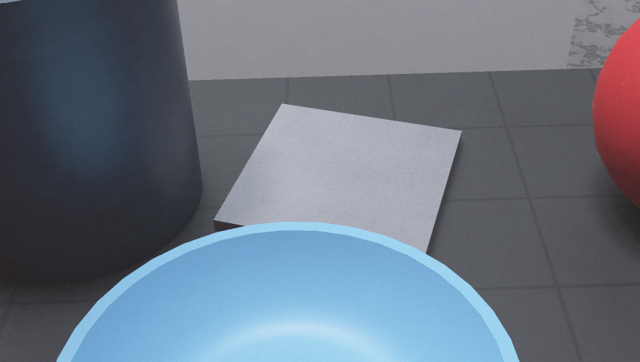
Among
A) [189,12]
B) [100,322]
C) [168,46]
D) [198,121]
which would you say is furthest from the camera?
[189,12]

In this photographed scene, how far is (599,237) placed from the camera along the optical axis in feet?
0.749

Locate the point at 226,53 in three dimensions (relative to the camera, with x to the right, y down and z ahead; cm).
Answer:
(-6.8, -9.3, 63.8)

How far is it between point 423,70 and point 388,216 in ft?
1.422

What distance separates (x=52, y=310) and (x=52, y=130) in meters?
0.048

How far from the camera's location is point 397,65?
25.48 inches

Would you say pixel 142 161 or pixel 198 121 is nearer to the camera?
pixel 142 161

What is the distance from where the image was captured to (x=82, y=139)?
0.195 m

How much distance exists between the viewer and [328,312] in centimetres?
20.1

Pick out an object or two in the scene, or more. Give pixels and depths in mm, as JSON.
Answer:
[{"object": "tile", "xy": [345, 175], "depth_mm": 245}]

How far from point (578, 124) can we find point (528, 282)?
7.2 centimetres

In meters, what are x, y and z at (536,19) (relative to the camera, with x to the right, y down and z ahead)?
(0.156, -0.116, 0.625)

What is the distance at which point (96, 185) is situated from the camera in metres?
0.204

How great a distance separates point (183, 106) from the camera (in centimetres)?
22.0

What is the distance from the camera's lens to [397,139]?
0.843 feet

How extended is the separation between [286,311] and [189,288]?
0.075ft

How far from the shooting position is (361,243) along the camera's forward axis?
0.658 feet

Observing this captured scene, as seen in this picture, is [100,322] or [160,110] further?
[160,110]
